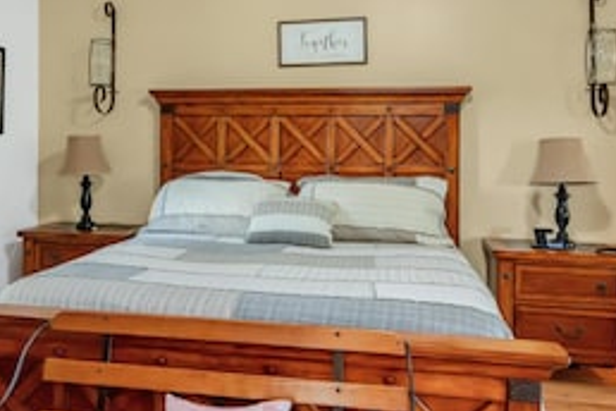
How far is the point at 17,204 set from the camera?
4230mm

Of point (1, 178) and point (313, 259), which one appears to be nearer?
point (313, 259)

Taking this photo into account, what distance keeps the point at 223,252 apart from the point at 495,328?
1346mm

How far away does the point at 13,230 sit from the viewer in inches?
164

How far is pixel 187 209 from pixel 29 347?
1.59 meters

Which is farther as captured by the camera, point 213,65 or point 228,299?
point 213,65

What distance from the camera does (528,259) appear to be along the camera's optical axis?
141 inches

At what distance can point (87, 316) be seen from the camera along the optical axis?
2095 mm

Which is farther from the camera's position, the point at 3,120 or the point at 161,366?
the point at 3,120

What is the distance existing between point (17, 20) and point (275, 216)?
239 cm

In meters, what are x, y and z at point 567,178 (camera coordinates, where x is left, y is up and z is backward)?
(-1.39, 0.17, -3.55)

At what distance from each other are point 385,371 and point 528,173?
2.34 meters

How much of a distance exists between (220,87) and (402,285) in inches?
90.5

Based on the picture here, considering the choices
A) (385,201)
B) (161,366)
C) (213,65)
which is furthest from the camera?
(213,65)

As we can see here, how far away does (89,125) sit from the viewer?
4.36 metres

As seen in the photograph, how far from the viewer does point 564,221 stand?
12.3 ft

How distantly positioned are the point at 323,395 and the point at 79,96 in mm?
3238

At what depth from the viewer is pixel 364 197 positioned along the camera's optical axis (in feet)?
11.7

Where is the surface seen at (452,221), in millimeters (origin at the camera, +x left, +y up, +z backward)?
(-862, -70, -3968)

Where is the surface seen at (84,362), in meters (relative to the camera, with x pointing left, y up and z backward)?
(0.74, -0.50, -2.05)

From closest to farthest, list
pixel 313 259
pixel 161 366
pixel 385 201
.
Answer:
pixel 161 366 < pixel 313 259 < pixel 385 201

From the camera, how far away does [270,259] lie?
2.84 meters

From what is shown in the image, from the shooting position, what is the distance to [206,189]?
3.65m
